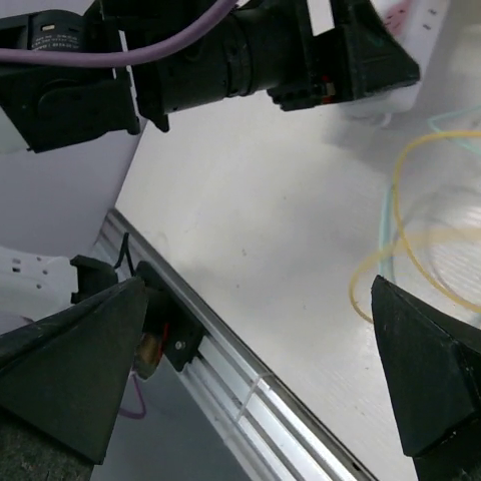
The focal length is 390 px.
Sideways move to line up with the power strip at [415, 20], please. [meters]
right 0.128 m
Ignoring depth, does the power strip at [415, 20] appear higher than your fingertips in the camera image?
yes
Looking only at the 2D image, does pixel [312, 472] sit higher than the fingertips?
no
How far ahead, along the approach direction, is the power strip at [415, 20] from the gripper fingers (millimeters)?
278 mm
